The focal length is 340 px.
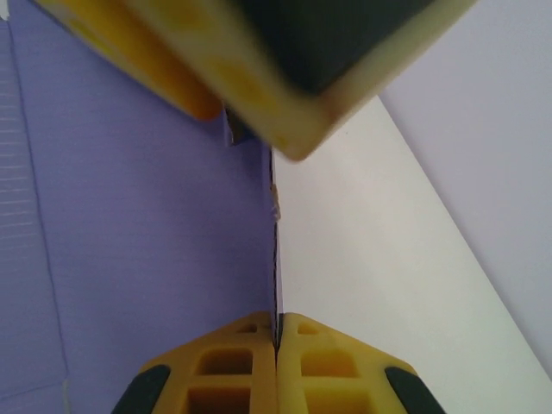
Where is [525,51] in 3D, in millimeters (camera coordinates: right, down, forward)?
(257, -161, 346)

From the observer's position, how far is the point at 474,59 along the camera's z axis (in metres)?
0.37

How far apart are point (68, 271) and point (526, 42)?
0.45 m

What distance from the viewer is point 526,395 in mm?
424

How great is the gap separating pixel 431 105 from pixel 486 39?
8.8cm

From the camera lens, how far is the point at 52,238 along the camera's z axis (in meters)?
0.15

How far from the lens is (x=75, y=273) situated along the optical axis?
0.15m

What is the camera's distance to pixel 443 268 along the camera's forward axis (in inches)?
15.73

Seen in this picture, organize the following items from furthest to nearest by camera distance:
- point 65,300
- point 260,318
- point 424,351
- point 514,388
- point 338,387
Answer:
point 514,388
point 424,351
point 65,300
point 260,318
point 338,387

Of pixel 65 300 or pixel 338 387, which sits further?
pixel 65 300

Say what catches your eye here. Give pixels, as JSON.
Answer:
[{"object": "purple panel", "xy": [130, 242]}]

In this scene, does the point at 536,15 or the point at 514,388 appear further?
the point at 514,388

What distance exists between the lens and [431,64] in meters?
0.40

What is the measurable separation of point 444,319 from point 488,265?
16.3cm

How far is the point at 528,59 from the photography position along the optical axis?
34.8cm

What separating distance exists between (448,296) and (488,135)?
0.645 ft

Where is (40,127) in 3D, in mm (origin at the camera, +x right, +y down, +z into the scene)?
(-103, -34, 145)

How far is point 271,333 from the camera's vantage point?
7.8cm
